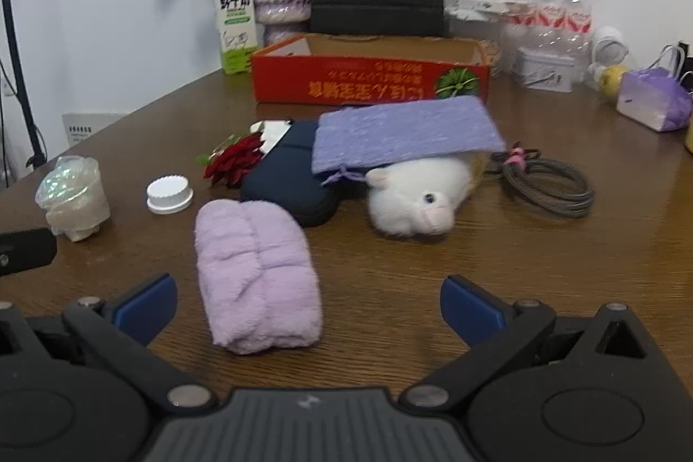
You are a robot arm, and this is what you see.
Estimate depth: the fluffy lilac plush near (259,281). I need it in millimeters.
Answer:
187 millimeters.
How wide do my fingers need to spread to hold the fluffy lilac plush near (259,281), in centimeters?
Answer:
5.5 centimeters.
